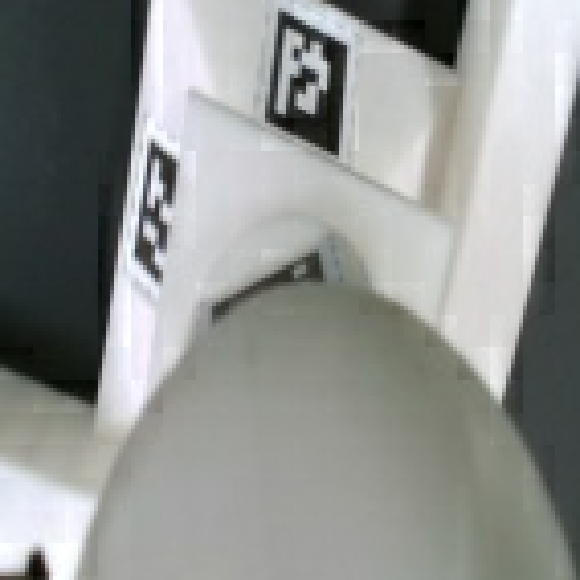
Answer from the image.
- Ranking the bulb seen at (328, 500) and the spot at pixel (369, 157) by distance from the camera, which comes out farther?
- The spot at pixel (369, 157).
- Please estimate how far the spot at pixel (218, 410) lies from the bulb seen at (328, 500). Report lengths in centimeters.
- 1.3 cm.
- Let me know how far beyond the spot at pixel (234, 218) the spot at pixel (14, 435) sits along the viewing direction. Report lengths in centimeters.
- 5.0 cm.
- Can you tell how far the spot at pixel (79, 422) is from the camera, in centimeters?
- 19.3 cm.
